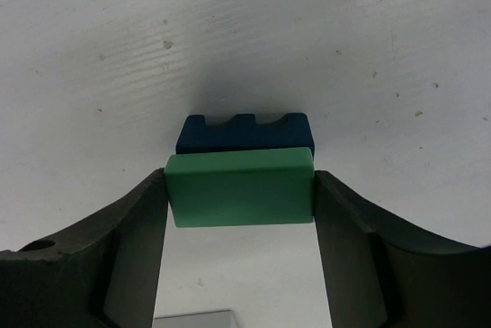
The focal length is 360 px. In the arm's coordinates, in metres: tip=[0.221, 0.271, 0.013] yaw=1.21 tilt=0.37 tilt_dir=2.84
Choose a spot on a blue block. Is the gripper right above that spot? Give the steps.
Blue block: pixel (240, 133)
Where the gripper would land: (243, 164)
Offset right in the picture ≈ -0.002 m
Offset up in the picture ≈ 0.008 m
Picture right, in the arm's axes = (cos(yaw), sin(yaw)) = (cos(1.21), sin(1.21)) = (0.353, 0.936)
Picture up, in the arm's axes = (-sin(yaw), cos(yaw)) = (-0.936, 0.353)
Move = offset right * picture right + offset up * picture up = -0.002 * (0.353, 0.936) + 0.008 * (-0.936, 0.353) = (-0.008, 0.001) m
New position = tip + move = (0.221, 0.271) + (-0.008, 0.001) = (0.213, 0.272) m
Distance to move = sqrt((-0.008)^2 + 0.001^2) = 0.008 m
Lined up (within 0.02 m)? 0.008 < 0.02, so yes
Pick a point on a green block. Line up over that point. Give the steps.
Green block: pixel (263, 186)
Where the gripper would land: (243, 164)
Offset right in the picture ≈ 0.008 m
Offset up in the picture ≈ 0.001 m
Picture right, in the arm's axes = (cos(yaw), sin(yaw)) = (cos(1.21), sin(1.21)) = (0.353, 0.936)
Picture up, in the arm's axes = (-sin(yaw), cos(yaw)) = (-0.936, 0.353)
Move = offset right * picture right + offset up * picture up = 0.008 * (0.353, 0.936) + 0.001 * (-0.936, 0.353) = (0.002, 0.008) m
New position = tip + move = (0.221, 0.271) + (0.002, 0.008) = (0.223, 0.279) m
Distance to move = sqrt(0.002^2 + 0.008^2) = 0.008 m
Already lined up (within 0.02 m)? 0.008 < 0.02, so yes
